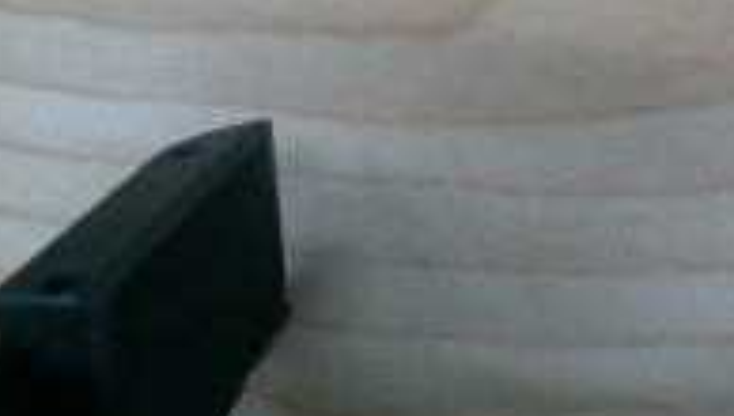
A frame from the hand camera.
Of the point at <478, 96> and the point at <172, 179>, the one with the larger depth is the point at <478, 96>.
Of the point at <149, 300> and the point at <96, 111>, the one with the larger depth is the point at <96, 111>.
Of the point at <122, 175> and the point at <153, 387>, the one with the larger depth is the point at <122, 175>.
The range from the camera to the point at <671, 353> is 3.7 in.
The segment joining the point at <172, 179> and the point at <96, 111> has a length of 1.9 in.
